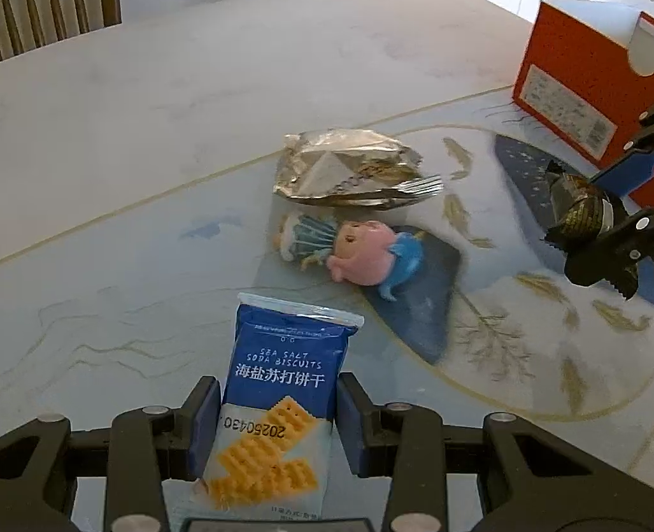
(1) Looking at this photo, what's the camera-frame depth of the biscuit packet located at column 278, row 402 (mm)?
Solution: 128 millimeters
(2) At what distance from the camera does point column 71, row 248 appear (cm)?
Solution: 24.2 centimeters
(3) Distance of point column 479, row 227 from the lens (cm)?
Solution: 29.1 centimeters
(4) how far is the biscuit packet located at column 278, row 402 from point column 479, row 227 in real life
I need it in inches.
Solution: 8.1 inches
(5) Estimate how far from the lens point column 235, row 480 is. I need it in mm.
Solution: 116 millimeters
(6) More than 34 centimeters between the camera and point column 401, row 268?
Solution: no
